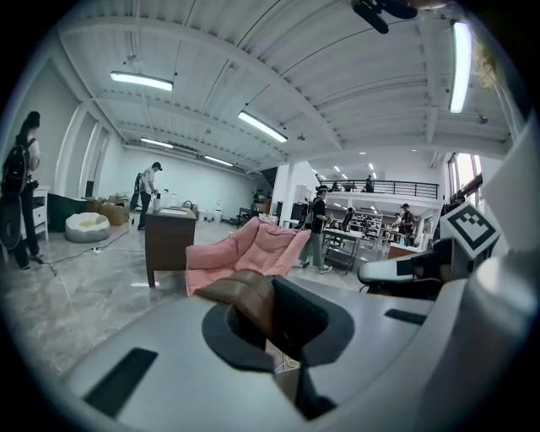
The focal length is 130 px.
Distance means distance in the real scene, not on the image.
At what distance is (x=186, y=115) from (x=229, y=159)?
8.078ft

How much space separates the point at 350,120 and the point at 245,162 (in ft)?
12.865

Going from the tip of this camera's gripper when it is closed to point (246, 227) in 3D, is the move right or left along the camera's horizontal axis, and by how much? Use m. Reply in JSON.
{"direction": "left", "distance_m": 0.220}

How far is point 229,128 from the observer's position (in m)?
2.765

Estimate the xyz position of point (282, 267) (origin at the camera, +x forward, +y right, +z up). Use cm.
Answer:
(67.8, 6.9, -29.0)

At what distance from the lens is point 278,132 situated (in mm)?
2366

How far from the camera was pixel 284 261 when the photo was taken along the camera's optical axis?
0.720 m

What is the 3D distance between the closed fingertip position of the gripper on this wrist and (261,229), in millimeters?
1008

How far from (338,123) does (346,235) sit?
7.335 feet

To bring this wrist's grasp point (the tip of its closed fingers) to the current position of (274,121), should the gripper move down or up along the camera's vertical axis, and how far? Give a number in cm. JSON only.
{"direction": "up", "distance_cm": 209.3}

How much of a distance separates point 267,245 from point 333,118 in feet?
8.454

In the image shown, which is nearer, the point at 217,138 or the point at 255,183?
the point at 217,138

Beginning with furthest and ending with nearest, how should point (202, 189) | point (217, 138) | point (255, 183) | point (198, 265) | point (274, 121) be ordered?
point (255, 183) > point (202, 189) > point (217, 138) > point (274, 121) > point (198, 265)

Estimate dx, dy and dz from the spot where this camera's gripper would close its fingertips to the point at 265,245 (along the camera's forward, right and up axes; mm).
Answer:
(911, -45, -199)

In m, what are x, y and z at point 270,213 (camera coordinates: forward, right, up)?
(4.515, 0.020, 0.045)

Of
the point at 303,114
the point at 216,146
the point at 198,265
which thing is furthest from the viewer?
the point at 216,146

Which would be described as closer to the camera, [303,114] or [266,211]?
[303,114]

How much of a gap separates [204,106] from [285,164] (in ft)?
9.955

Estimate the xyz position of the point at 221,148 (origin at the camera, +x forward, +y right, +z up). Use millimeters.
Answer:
(4204, -1776, 2440)

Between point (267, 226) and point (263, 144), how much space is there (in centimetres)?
318.1

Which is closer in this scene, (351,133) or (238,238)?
(238,238)

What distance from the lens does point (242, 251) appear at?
41.45 inches

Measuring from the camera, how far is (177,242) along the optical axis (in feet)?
3.407

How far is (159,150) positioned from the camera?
139.38 inches

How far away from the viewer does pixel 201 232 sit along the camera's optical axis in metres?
3.369

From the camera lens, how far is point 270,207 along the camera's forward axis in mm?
4612

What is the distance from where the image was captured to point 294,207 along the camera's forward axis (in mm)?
3816
